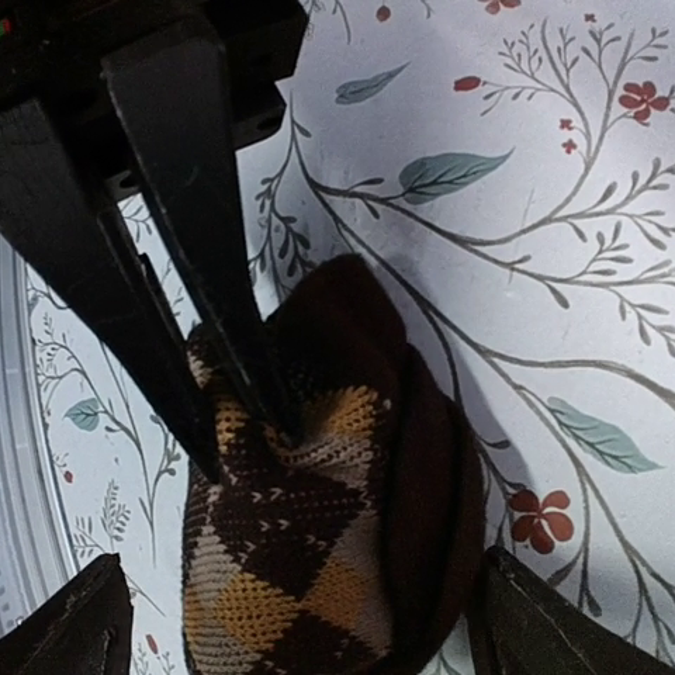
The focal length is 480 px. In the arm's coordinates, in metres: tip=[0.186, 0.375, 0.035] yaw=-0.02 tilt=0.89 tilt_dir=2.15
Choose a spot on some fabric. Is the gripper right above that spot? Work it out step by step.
Fabric: at (294, 591)
Going straight down, the gripper lands at: (301, 579)
Error right in the image ≈ 0.011 m
Error up in the image ≈ 0.003 m
Image right, in the arm's axes = (cos(yaw), sin(yaw)) = (cos(-0.02), sin(-0.02)) = (1.000, -0.020)
Image up, in the arm's axes = (-sin(yaw), cos(yaw)) = (0.020, 1.000)
Move = error right · image right + error up · image up = 0.011 · (1.000, -0.020) + 0.003 · (0.020, 1.000) = (0.011, 0.003) m
Target = tip + move = (0.186, 0.375) + (0.011, 0.003) = (0.197, 0.378) m
Distance to move = √(0.011² + 0.003²) = 0.011 m
Lined up (within 0.02 m)? 0.011 < 0.02, so yes
